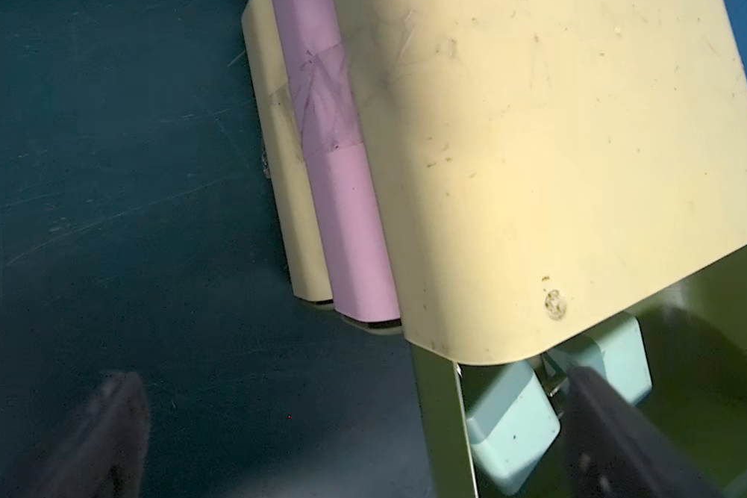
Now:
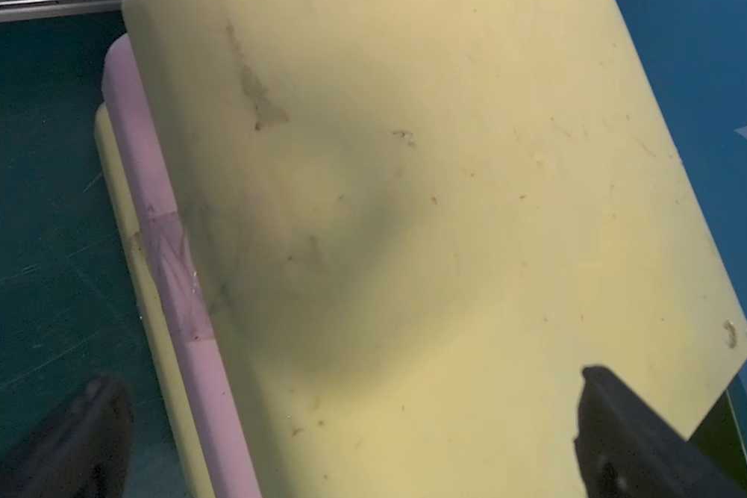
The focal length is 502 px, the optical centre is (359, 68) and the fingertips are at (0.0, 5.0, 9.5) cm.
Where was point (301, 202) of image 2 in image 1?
[447, 17]
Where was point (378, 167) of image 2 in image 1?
[500, 6]
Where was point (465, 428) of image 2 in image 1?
[544, 187]
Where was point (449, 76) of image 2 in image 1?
out of view
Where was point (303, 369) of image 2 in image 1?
[439, 124]
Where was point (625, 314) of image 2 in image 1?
[675, 160]
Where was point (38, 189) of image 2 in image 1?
[197, 57]
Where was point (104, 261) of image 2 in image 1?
[240, 123]
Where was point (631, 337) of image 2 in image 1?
[678, 177]
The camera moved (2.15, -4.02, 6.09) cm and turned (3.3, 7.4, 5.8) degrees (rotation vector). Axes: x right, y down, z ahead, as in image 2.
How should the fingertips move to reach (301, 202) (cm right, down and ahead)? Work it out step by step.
In image 1: (447, 17)
Lens distortion: small, but non-square pixels can throw off triangulation
Depth ≈ 12.7 cm
Right of the camera ≈ -1.5 cm
Down from the camera ≈ 3.2 cm
From the fingertips = (right, down, depth) − fingertips = (-1.5, 3.2, 12.7) − (0.0, 5.0, 9.5) = (-1.5, -1.8, 3.2) cm
Between the fingers? no
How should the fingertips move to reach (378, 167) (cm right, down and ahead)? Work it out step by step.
In image 1: (500, 6)
Lens distortion: small, but non-square pixels can throw off triangulation
Depth ≈ 13.8 cm
Right of the camera = (x − centre x) × depth / focal length = (378 − 359) × 13.8 / 502 = 0.5 cm
Down from the camera = (y − centre y) × depth / focal length = (167 − 68) × 13.8 / 502 = 2.7 cm
From the fingertips = (right, down, depth) − fingertips = (0.5, 2.7, 13.8) − (0.0, 5.0, 9.5) = (0.5, -2.3, 4.3) cm
Between the fingers? no
